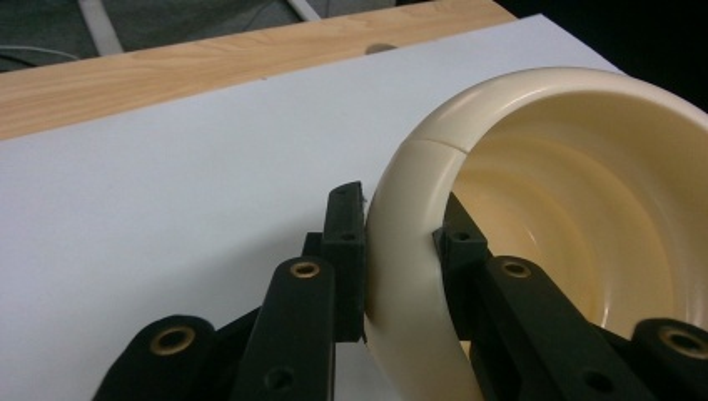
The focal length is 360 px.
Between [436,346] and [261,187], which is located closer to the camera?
[436,346]

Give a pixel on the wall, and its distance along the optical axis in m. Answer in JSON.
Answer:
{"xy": [409, 276], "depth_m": 0.078}

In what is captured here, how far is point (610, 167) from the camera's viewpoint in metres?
0.13

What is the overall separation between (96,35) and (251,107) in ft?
4.20

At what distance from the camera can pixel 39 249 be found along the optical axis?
19.2cm

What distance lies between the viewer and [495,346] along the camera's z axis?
6.4cm

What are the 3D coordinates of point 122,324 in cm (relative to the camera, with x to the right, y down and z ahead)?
(-11.5, 6.1, 17.8)

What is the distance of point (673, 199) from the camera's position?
0.13m

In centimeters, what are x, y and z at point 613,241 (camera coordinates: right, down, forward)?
(10.7, 1.7, 14.8)

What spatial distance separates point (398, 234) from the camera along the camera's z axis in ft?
0.27

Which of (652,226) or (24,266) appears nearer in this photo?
(652,226)

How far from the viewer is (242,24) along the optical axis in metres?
1.40

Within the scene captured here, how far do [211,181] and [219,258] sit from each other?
0.06 meters

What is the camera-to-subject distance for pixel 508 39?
42.6cm

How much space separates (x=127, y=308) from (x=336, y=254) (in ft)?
0.53

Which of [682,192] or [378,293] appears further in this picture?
[682,192]

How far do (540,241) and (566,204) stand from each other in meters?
0.02

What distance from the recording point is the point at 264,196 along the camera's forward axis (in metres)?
0.24
